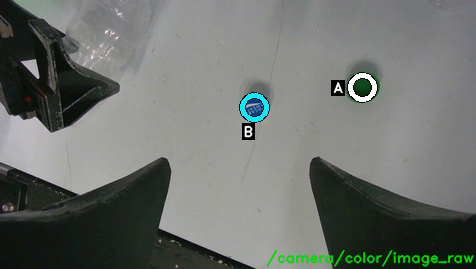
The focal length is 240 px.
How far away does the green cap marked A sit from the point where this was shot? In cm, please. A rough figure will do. 24
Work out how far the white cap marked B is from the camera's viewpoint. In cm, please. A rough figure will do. 26
